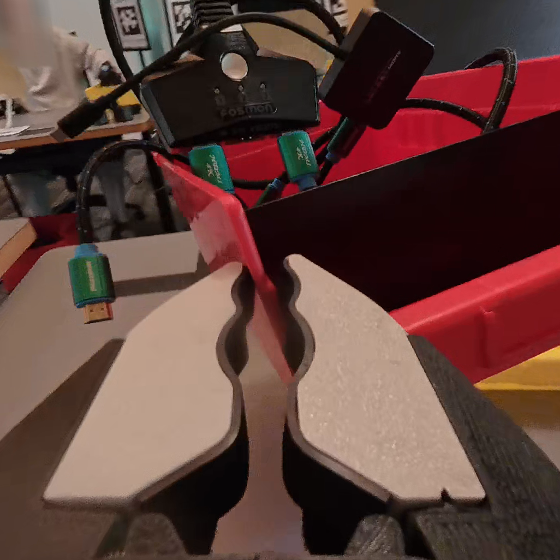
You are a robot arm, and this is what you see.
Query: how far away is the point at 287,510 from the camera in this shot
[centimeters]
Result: 30.9
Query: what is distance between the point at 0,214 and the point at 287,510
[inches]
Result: 140.3
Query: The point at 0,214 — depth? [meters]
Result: 3.155
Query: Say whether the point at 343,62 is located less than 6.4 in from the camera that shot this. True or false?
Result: False
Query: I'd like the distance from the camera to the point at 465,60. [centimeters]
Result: 57.5
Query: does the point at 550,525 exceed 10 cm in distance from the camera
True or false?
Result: False
